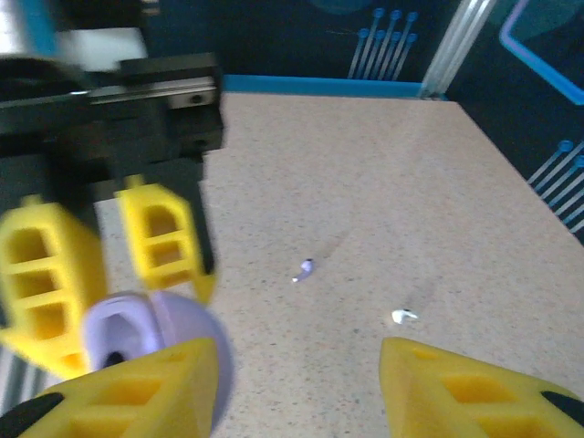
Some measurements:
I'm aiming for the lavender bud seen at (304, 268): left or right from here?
right
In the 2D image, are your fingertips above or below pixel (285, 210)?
below
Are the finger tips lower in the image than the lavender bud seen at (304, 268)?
yes
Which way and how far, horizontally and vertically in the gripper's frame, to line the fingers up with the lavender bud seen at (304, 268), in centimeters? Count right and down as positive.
1, 16
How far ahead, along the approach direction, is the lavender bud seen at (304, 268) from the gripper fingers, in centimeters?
28
